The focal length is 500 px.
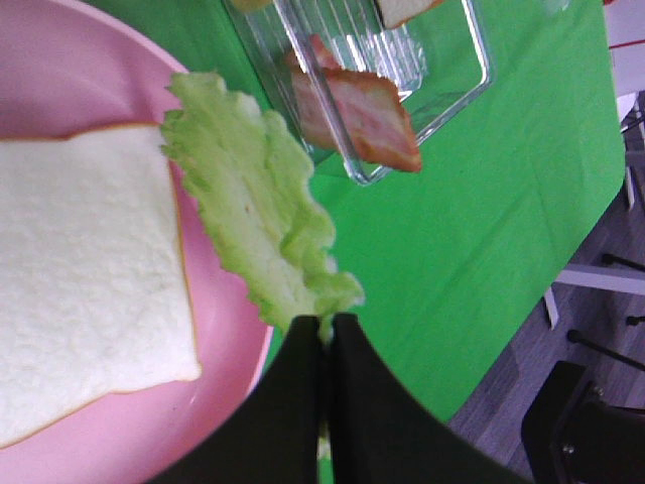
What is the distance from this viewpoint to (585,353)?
213.3 cm

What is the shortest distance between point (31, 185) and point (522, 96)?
38.4cm

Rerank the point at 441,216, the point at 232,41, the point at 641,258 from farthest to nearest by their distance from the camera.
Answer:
1. the point at 641,258
2. the point at 441,216
3. the point at 232,41

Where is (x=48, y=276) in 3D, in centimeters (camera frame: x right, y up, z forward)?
(-9.1, -1.9, 16.8)

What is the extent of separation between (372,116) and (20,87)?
128mm

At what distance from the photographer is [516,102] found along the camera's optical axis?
419 mm

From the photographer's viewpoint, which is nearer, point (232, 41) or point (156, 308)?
point (156, 308)

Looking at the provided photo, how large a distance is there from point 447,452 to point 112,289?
14.9 cm

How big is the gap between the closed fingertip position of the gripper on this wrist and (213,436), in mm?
52

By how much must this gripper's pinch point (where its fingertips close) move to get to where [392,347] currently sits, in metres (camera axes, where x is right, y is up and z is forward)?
(0.048, -0.053, 0.209)

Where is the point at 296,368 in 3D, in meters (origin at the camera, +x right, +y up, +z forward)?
(-0.004, -0.027, 0.091)

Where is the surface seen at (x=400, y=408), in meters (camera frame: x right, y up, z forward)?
(0.012, -0.029, 0.078)

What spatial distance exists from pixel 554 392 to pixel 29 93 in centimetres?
45.3

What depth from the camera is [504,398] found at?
1741mm

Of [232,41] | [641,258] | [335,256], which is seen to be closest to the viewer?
[232,41]

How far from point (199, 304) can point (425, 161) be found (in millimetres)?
196

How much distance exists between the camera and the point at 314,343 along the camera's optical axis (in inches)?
3.98

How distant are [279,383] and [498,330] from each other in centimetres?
37.2

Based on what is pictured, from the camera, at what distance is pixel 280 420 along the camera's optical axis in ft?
0.244

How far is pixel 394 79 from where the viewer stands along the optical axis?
0.319 meters

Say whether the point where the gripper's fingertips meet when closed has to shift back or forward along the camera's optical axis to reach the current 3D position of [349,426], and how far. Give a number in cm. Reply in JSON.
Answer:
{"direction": "back", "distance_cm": 4.6}

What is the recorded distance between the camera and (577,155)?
1.640 feet

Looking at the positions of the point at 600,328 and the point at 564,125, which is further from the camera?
the point at 600,328

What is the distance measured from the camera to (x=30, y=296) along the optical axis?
165 millimetres

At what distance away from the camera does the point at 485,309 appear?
40.3 centimetres

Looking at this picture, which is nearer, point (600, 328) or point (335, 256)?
point (335, 256)

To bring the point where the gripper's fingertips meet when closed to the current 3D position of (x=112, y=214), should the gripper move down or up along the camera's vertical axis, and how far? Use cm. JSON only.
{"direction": "up", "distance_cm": 3.4}
